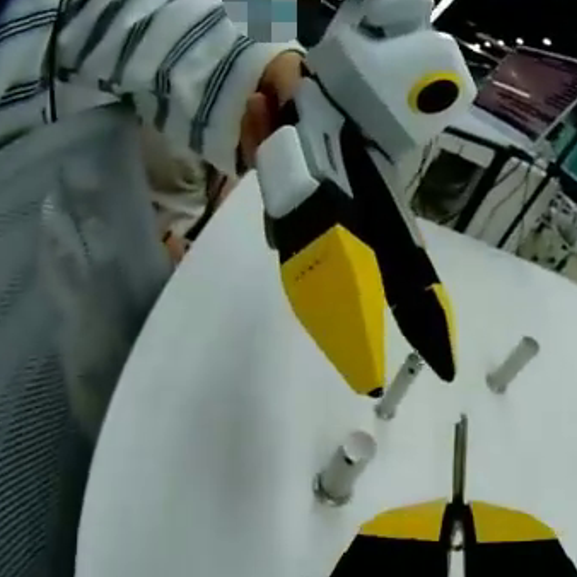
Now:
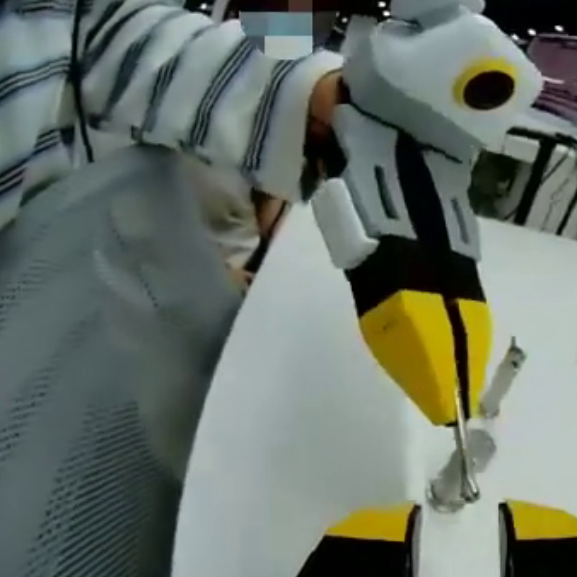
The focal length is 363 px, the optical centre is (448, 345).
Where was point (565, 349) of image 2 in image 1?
[474, 361]
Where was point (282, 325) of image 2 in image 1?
[204, 303]
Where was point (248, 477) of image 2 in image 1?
[155, 450]
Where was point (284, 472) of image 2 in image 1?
[188, 449]
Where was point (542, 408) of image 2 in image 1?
[441, 416]
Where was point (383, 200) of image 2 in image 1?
moved
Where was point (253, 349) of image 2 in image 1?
[174, 324]
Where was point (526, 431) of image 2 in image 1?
[422, 436]
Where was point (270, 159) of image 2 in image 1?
[211, 145]
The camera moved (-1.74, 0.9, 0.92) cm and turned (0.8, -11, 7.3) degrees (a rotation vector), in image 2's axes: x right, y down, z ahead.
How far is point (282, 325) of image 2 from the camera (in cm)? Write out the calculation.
Match in image 1: (204, 303)
Lens distortion: too large to triangulate
Depth ~ 28.4 cm
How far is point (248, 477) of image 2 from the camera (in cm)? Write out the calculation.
Match in image 1: (155, 450)
Lens distortion: too large to triangulate
Depth ~ 18.4 cm
